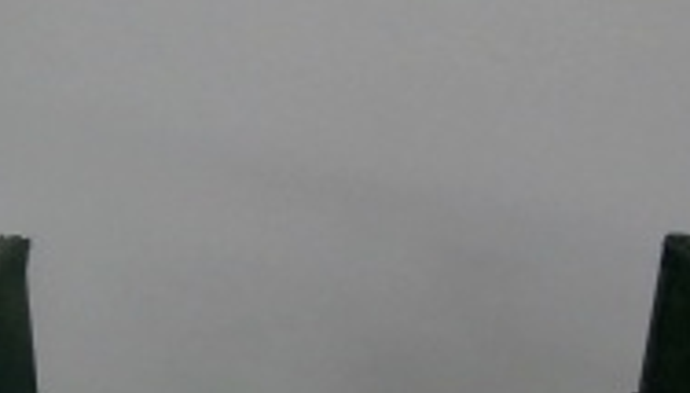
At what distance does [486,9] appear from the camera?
0.240 m

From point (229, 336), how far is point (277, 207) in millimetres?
37

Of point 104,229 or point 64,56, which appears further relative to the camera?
point 64,56

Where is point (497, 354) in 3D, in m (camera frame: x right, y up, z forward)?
(0.032, -0.034, 0.173)

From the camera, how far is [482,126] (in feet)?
0.698

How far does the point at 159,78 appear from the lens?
0.222m

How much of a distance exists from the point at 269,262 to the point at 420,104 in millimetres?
63

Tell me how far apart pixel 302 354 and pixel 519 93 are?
0.314 ft

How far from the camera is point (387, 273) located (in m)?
0.185

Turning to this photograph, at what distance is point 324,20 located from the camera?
237 mm

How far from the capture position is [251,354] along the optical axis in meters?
0.172

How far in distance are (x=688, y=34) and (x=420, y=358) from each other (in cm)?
12.9

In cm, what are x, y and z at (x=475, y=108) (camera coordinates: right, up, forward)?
(3.4, 2.3, 21.6)

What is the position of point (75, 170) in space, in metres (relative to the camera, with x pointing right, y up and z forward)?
(-0.070, 0.007, 0.202)

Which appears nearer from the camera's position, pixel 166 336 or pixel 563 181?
pixel 166 336

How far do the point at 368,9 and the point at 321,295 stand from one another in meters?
0.099

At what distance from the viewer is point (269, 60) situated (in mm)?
227

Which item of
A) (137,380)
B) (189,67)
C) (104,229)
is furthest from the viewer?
(189,67)

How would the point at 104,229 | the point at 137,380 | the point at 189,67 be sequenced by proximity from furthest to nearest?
the point at 189,67
the point at 104,229
the point at 137,380

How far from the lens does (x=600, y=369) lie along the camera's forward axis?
172mm

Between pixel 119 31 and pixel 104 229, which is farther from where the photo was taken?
pixel 119 31

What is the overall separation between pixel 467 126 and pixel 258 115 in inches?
2.17

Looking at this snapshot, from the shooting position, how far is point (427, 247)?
0.621 feet
